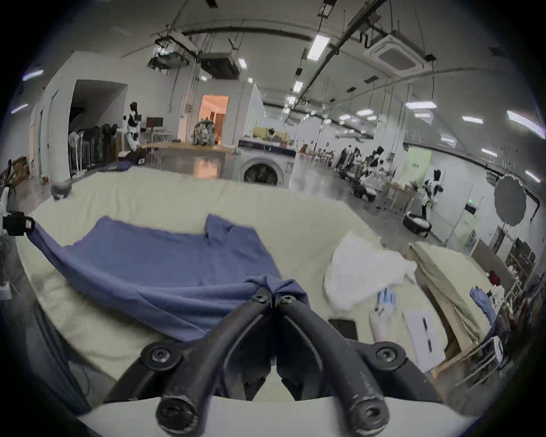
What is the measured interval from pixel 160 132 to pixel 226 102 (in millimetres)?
2765

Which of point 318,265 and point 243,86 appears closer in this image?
point 318,265

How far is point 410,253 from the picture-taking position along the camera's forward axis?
45.09 inches

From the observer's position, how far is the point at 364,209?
10.464ft

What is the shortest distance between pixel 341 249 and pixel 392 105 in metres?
7.317

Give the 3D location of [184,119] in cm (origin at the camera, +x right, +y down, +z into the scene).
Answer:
(-335.9, -373.3, 478.1)

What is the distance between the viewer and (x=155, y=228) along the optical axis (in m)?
0.458

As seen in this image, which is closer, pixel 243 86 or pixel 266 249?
pixel 266 249

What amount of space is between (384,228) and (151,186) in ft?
10.842

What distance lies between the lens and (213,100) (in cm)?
511.5

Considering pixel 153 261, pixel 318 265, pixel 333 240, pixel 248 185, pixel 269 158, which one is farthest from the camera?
pixel 269 158

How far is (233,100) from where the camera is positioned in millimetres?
4989

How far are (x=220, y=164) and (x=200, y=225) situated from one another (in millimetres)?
1177

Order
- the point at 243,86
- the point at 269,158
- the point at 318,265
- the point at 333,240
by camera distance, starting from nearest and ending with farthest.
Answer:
1. the point at 318,265
2. the point at 333,240
3. the point at 269,158
4. the point at 243,86

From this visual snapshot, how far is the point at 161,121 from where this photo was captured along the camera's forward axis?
403.3cm

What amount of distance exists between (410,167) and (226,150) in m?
5.226

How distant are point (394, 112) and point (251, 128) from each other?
6225mm

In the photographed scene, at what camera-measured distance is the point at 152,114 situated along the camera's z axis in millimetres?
3778

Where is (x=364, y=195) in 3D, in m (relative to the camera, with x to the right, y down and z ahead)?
(2.411, -0.618, 3.772)

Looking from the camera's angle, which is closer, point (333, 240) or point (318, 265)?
point (318, 265)

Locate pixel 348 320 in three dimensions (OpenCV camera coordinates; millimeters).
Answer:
(181, 243, 309)

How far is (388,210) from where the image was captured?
3727mm

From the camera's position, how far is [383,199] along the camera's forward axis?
464.4 centimetres
